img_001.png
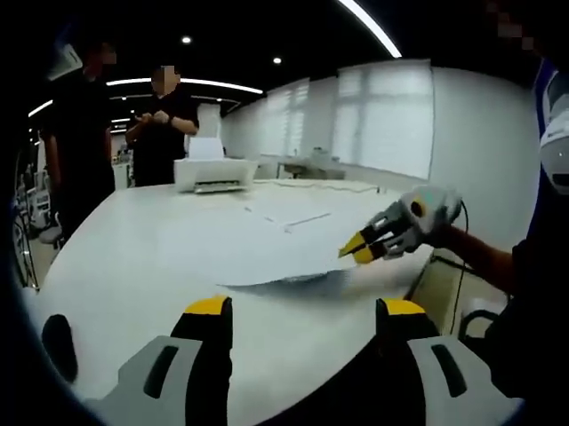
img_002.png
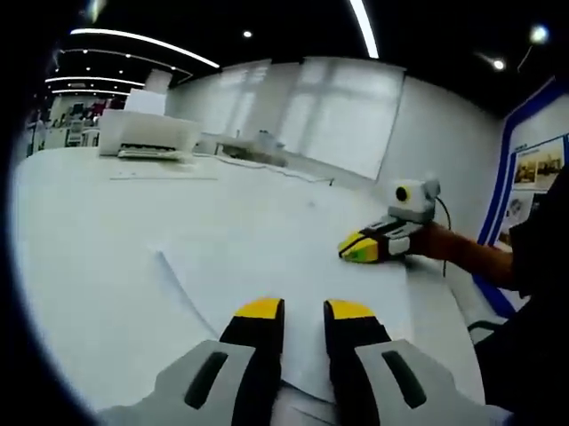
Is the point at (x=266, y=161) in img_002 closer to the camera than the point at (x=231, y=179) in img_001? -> no
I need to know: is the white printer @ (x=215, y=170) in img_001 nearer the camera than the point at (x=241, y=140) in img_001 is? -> yes
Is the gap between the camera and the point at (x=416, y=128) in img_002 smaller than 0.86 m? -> no
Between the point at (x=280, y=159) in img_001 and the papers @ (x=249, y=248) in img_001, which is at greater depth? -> the point at (x=280, y=159) in img_001
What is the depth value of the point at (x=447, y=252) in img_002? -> 0.247 m
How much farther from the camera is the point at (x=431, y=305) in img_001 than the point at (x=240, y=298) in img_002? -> 1.001 m
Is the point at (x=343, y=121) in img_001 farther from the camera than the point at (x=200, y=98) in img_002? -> no
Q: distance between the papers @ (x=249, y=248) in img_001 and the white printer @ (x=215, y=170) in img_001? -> 0.621 m
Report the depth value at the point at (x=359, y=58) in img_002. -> 2.024 m
